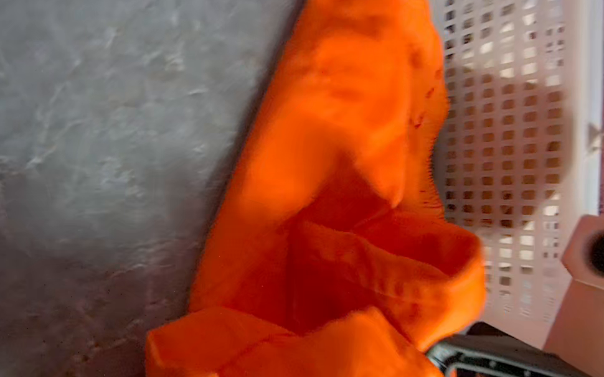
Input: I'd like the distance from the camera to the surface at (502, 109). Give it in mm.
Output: 366 mm
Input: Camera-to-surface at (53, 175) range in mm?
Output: 115 mm
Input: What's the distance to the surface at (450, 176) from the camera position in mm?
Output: 395 mm
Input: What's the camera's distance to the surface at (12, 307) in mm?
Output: 101 mm
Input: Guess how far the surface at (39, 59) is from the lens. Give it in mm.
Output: 113 mm
